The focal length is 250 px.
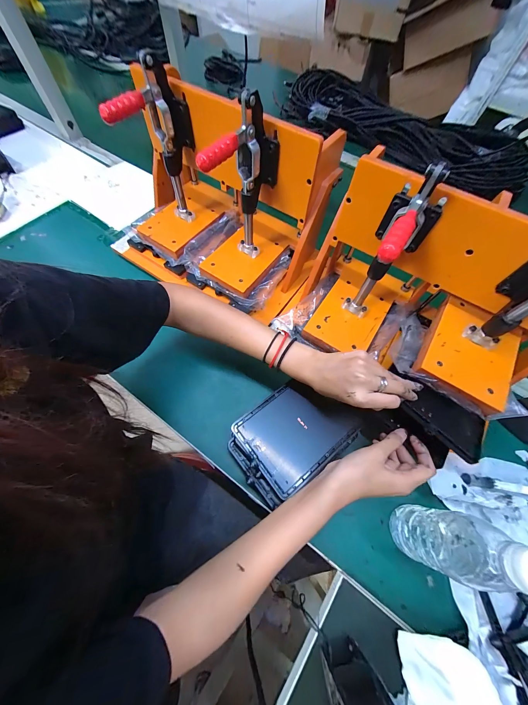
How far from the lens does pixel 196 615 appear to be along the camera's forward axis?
9.74 inches

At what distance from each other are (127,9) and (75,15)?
0.412 meters

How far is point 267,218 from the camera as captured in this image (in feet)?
1.726

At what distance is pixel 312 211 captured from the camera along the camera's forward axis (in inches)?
15.45

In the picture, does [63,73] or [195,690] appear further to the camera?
[63,73]

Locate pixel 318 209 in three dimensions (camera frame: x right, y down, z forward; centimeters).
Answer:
(8.7, -22.8, 40.3)

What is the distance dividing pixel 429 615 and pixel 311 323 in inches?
15.93

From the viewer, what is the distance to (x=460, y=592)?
1.038 ft

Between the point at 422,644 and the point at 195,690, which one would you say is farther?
the point at 195,690

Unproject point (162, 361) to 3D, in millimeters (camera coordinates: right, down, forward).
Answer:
(-177, 15, 441)

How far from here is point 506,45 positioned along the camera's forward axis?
1.317 meters

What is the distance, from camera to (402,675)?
0.276 meters

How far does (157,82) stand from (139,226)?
0.221 meters

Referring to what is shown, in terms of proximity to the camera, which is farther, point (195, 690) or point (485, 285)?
point (195, 690)

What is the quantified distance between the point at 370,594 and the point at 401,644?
0.152 ft

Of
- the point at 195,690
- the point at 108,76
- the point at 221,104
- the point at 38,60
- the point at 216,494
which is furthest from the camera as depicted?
the point at 108,76

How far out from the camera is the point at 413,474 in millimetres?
295

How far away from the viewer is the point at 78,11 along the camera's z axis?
1172mm

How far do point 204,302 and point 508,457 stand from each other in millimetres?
522

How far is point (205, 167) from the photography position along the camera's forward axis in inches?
11.39

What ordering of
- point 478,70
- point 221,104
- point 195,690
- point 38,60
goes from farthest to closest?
point 478,70, point 195,690, point 38,60, point 221,104

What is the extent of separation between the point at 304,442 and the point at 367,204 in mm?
327

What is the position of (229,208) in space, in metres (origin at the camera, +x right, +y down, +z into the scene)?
(-0.072, -0.303, 0.531)
